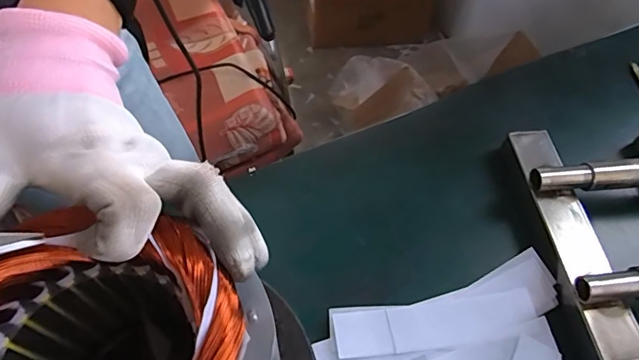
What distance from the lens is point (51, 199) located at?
218mm

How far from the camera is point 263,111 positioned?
66.5 cm

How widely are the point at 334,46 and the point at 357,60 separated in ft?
1.15

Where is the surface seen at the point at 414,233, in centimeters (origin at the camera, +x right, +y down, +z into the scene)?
(8.1, 4.5, 38.5)

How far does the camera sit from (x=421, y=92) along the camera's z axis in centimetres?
91.8

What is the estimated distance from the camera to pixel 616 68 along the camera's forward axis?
501mm

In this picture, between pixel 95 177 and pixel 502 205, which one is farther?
pixel 502 205

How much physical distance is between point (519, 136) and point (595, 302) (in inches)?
5.98

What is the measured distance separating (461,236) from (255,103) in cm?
38.9

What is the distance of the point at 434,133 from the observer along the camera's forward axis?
1.445 ft

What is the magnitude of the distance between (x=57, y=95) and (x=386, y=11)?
1282mm

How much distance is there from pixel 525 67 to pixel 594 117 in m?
0.09

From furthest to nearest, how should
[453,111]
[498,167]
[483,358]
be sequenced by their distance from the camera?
[453,111] > [498,167] > [483,358]

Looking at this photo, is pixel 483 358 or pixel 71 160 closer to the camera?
pixel 71 160

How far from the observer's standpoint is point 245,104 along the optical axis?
2.196 ft

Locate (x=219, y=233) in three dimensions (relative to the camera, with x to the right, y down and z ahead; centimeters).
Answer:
(-4.4, 2.4, 20.8)

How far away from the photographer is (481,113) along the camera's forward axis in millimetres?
474

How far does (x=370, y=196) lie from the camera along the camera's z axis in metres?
0.40

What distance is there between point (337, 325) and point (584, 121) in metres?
0.34

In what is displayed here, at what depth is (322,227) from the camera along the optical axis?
37.7 centimetres

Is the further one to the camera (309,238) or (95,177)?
(309,238)

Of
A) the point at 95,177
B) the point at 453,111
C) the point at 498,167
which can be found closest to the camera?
the point at 95,177

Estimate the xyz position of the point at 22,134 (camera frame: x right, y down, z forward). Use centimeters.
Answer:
(-12.9, -2.0, 20.7)
